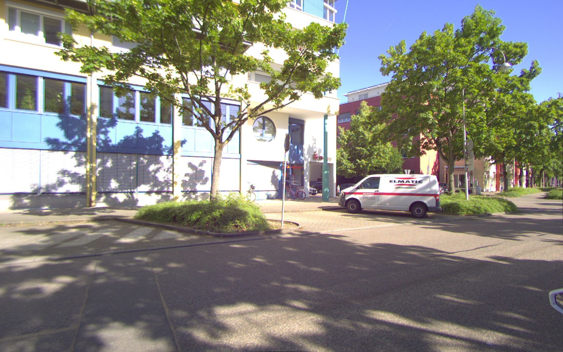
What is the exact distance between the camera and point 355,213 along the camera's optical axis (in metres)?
13.4

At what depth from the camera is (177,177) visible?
53.2ft

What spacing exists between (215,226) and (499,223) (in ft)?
34.6

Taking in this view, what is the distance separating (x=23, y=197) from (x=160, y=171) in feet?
19.2

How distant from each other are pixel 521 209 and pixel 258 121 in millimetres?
17039

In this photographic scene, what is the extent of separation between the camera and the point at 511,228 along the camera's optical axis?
974 centimetres

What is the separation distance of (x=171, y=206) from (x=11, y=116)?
9.39 meters

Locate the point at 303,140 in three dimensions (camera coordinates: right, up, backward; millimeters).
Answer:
(1661, 3066, -24583)

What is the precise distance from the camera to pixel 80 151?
14066 millimetres

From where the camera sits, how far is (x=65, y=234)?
785 centimetres

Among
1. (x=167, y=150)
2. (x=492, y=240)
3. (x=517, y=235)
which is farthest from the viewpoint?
(x=167, y=150)

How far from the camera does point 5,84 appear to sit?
12738mm

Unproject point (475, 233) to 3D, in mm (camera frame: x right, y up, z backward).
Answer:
(5901, -1625, -8864)

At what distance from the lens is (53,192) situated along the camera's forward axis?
13.6m

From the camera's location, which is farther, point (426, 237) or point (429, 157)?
point (429, 157)

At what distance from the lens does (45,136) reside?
44.2 ft

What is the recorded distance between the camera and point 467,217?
12.8 meters

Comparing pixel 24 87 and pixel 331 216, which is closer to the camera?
pixel 331 216

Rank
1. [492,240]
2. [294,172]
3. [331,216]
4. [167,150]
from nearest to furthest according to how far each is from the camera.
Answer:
[492,240]
[331,216]
[167,150]
[294,172]

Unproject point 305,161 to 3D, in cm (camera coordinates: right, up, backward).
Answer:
(191, 139, -2474)

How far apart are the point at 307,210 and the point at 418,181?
5302mm

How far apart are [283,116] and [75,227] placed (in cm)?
1554
